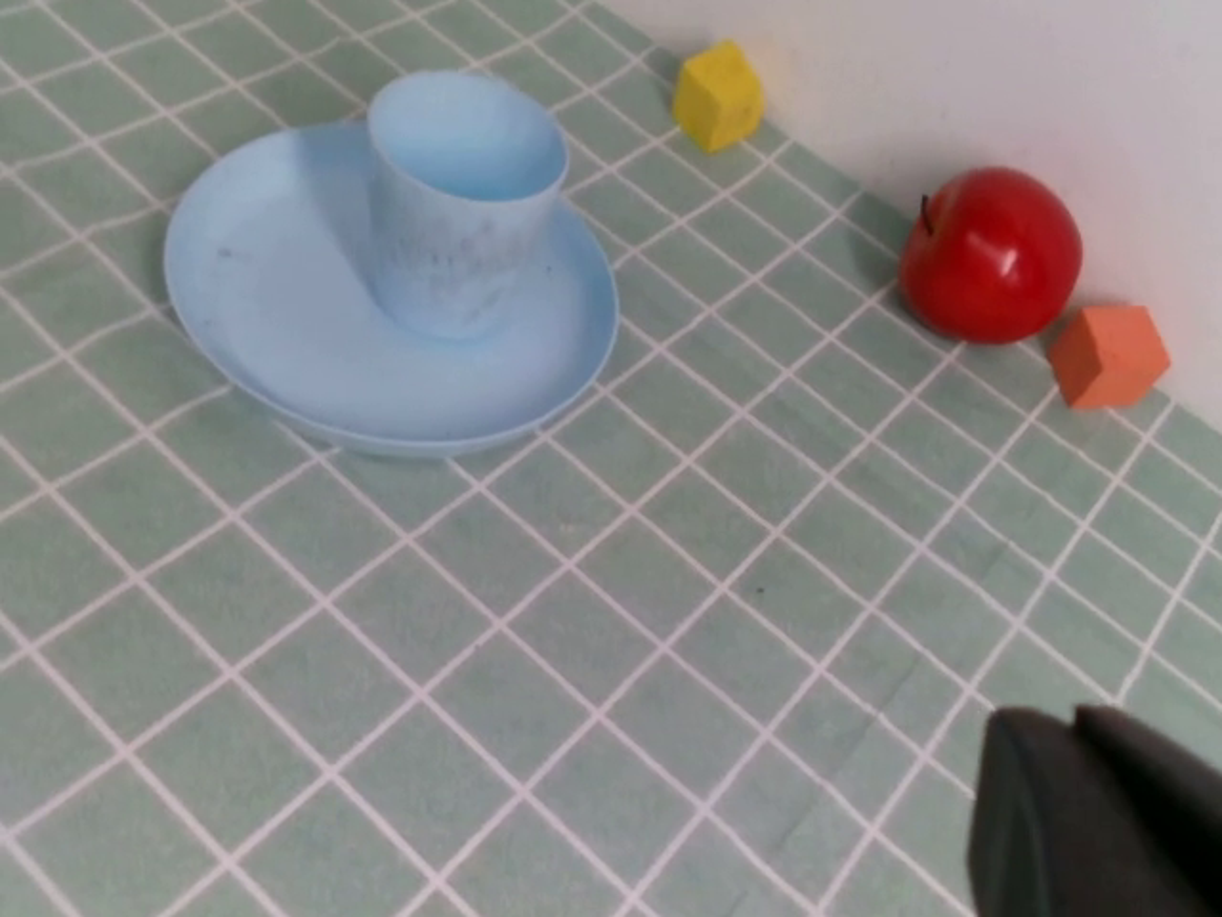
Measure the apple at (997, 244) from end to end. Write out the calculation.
Real size ≈ 7.9 cm
Opposite edges: (962, 337), (1024, 175)
Size in pixels = √((1024 − 962)² + (337 − 175)²) = 173 px
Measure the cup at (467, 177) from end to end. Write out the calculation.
Real size ≈ 10.4 cm
Opposite edges: (467, 73), (467, 337)
Size in pixels = 337 − 73 = 264 px
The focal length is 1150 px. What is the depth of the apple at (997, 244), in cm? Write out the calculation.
Distance = focal length × real size ÷ size in pixels = 1150 × 7.9 ÷ 173 = 52.5 cm
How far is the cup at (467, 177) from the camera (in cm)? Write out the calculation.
Distance = focal length × real size ÷ size in pixels = 1150 × 10.4 ÷ 264 = 45.3 cm
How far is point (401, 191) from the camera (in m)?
0.42
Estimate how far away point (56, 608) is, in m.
0.38
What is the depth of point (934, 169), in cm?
60.9
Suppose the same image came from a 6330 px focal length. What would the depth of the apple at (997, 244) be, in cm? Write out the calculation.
Distance = focal length × real size ÷ size in pixels = 6330 × 7.9 ÷ 173 = 289.1 cm
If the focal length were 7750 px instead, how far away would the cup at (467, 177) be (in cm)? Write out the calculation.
Distance = focal length × real size ÷ size in pixels = 7750 × 10.4 ÷ 264 = 305.3 cm
